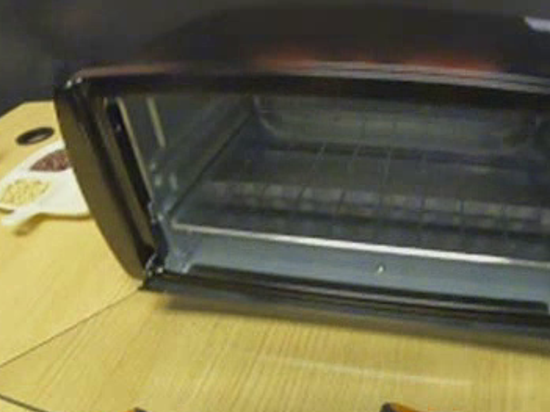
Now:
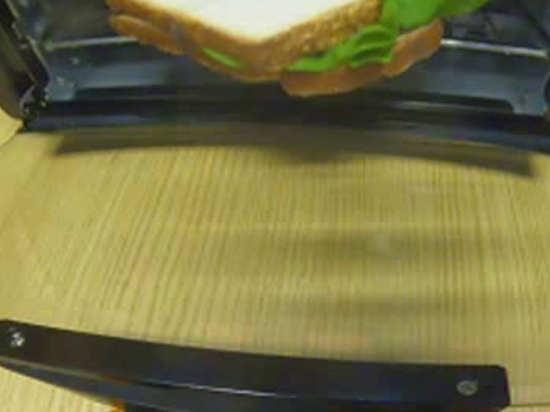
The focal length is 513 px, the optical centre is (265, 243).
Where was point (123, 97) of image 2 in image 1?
[231, 278]
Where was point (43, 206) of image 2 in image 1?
[152, 356]
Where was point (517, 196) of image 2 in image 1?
[541, 374]
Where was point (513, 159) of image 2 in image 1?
[543, 345]
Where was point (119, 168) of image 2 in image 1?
[221, 331]
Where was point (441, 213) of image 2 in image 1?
[477, 391]
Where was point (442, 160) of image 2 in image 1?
[484, 345]
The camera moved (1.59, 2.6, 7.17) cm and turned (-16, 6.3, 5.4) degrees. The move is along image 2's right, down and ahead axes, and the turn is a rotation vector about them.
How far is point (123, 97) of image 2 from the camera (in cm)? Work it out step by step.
Match in image 1: (231, 278)
Lens distortion: too large to triangulate
Depth: about 27.9 cm
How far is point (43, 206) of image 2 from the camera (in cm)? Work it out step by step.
Match in image 1: (152, 356)
Lens distortion: too large to triangulate
Depth: about 27.8 cm
